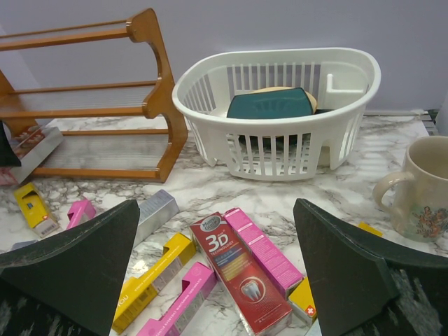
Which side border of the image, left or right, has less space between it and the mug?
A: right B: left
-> A
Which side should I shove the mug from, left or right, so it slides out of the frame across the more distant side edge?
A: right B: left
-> A
